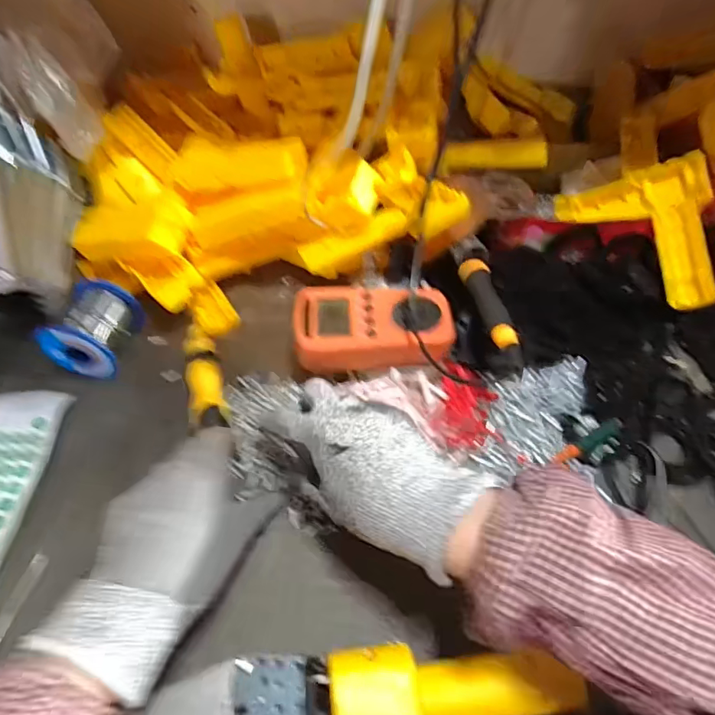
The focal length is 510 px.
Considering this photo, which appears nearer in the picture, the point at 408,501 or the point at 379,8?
the point at 408,501

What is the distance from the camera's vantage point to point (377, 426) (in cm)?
31.4

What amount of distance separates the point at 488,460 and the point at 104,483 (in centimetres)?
30.5

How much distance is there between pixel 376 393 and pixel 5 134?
1.177 feet

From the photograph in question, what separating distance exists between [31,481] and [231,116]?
0.45 metres

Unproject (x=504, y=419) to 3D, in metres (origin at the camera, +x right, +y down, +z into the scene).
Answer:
(0.123, 0.052, 0.423)

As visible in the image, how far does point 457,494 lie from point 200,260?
13.17 inches

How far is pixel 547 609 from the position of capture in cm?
22.3

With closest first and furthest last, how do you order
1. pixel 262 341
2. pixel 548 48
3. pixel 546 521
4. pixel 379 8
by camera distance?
pixel 546 521 → pixel 379 8 → pixel 262 341 → pixel 548 48

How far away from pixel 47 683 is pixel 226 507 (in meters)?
0.12

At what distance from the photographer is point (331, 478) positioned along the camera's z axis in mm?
297

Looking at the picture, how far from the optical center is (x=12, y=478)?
376mm

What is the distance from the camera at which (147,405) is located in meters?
0.45

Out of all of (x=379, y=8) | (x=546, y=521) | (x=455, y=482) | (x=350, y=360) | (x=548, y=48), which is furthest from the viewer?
(x=548, y=48)

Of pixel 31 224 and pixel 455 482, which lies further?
pixel 31 224

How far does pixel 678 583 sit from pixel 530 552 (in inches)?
2.62

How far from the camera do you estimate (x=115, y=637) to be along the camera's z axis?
0.25 m

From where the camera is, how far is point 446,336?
41.1 centimetres

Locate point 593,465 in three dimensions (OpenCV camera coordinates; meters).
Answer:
(0.190, 0.086, 0.406)

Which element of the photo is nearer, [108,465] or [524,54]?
[108,465]

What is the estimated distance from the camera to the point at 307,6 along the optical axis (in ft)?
2.00

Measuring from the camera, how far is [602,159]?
0.56 metres

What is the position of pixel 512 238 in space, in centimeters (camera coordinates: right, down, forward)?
(14.9, -11.5, 48.7)
